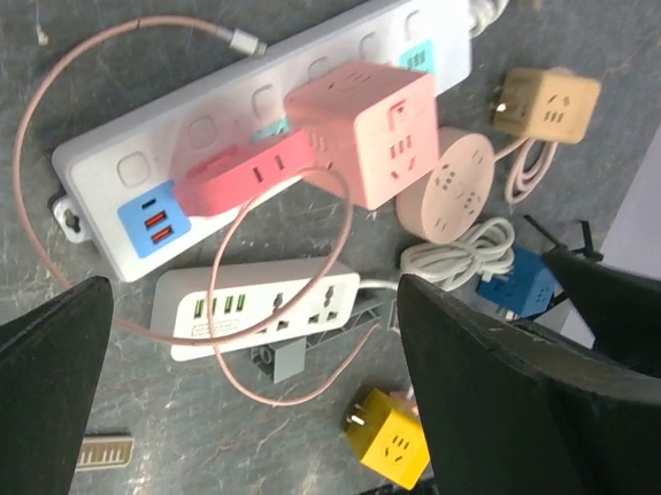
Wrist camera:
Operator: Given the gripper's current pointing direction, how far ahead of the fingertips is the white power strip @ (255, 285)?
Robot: 0.093 m.
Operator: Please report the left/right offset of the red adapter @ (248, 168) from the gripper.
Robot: Left: 0.002 m.
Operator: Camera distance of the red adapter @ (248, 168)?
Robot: 0.221 m.
